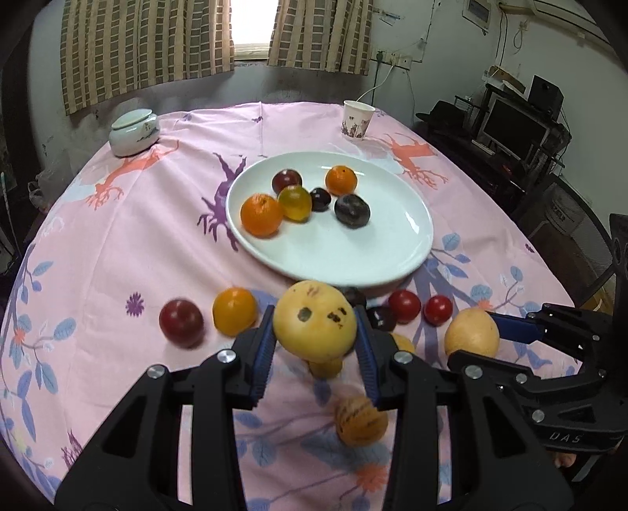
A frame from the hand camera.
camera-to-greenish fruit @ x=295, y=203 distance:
27.1cm
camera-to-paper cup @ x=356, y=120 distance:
46.4cm
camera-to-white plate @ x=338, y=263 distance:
25.3cm
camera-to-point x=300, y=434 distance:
14.1cm
